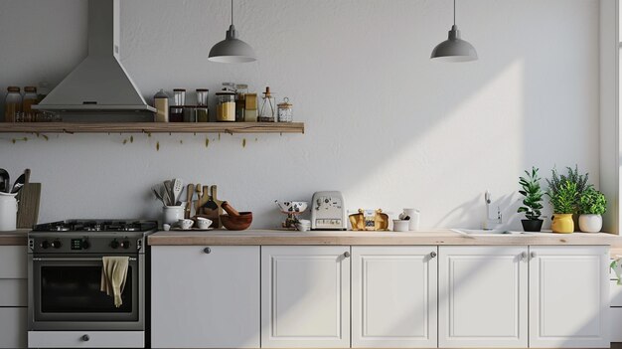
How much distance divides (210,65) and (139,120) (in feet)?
2.21

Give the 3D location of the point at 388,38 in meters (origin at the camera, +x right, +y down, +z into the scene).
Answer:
(0.58, -1.02, 5.02)

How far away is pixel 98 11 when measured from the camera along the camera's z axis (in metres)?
4.95

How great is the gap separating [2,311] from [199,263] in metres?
1.34

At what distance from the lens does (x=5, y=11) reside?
197 inches

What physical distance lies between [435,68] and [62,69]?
9.20 feet

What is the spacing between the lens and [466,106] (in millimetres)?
5027

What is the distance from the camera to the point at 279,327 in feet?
14.5

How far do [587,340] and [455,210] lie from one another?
127 cm

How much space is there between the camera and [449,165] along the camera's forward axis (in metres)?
5.02

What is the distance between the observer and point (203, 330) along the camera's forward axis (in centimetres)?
441

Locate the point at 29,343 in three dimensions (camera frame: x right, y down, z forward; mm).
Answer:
(-1836, 1101, 4348)

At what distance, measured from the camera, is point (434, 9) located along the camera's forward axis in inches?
198

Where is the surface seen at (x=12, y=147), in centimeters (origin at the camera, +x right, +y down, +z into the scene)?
(-224, -20, 500)

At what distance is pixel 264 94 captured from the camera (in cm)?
495

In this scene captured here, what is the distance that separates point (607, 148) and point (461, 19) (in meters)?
1.44

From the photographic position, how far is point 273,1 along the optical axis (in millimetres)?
5016

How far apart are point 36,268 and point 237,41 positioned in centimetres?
198
